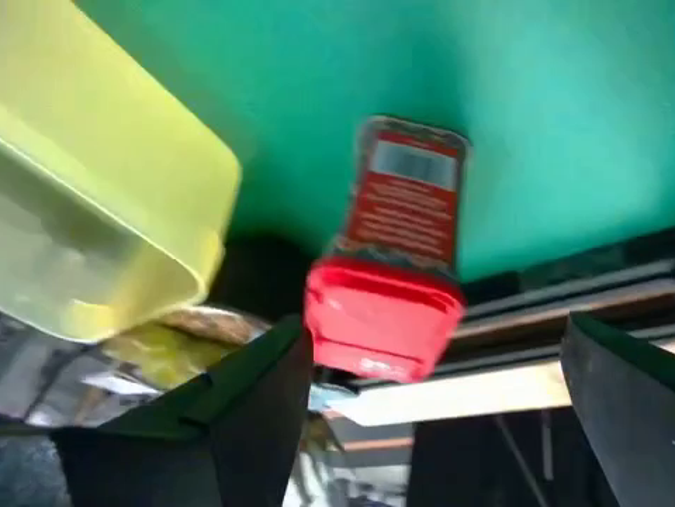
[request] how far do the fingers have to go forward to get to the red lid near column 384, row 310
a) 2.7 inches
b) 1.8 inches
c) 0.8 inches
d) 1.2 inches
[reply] d)
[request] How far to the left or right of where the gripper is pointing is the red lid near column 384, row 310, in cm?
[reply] Left: 1.3 centimeters
